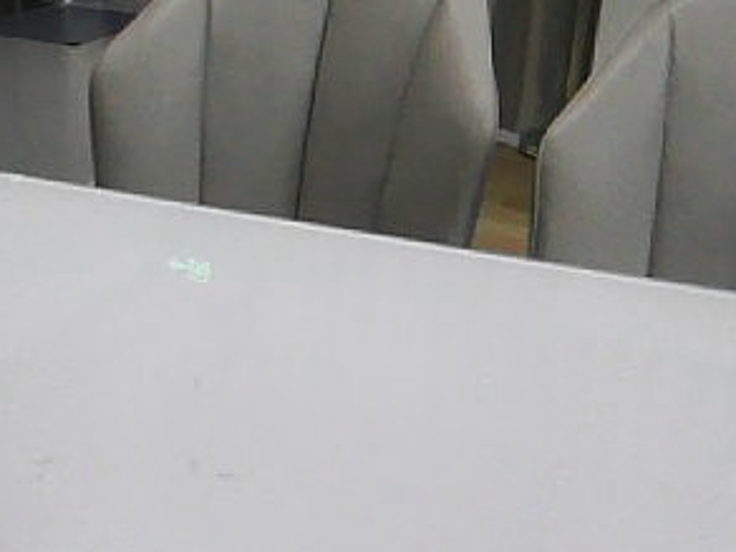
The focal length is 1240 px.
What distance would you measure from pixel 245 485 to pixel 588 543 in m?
0.17

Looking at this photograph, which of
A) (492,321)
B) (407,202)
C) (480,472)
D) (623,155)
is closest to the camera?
(480,472)

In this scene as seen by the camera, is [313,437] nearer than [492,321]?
Yes

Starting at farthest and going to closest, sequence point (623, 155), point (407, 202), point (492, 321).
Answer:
1. point (407, 202)
2. point (623, 155)
3. point (492, 321)

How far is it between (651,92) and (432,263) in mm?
493

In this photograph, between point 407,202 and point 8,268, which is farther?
point 407,202

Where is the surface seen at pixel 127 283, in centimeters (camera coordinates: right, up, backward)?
(-16.5, -0.5, -84.4)

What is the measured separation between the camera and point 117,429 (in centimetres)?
65.2

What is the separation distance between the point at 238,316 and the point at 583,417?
235 millimetres

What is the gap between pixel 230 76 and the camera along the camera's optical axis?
1472 millimetres

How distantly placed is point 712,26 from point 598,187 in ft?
0.68

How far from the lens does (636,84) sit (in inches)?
51.37

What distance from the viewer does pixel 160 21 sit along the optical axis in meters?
1.44

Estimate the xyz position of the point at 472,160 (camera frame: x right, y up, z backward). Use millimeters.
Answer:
(109, 121, -1319)

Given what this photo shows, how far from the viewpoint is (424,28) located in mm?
1401

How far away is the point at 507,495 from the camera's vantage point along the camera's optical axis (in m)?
0.62

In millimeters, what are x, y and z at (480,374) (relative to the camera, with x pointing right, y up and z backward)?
(68, -60, -752)

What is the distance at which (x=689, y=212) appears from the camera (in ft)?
4.37

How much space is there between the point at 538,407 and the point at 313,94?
32.89 inches

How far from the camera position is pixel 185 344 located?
760mm

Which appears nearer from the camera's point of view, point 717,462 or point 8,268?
point 717,462

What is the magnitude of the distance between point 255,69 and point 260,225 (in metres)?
0.54

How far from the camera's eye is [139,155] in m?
1.44
